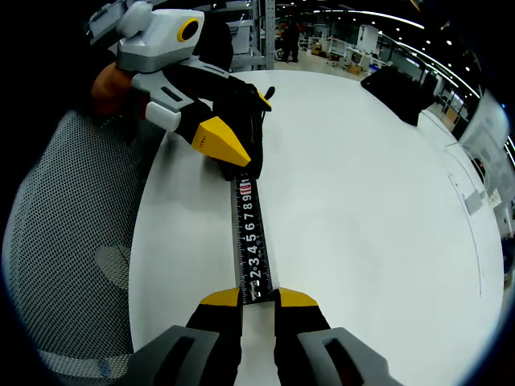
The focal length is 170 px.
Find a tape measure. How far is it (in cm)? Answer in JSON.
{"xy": [254, 277], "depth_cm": 11.1}
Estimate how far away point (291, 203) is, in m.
0.163
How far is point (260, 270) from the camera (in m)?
0.113
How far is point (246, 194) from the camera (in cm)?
15.3
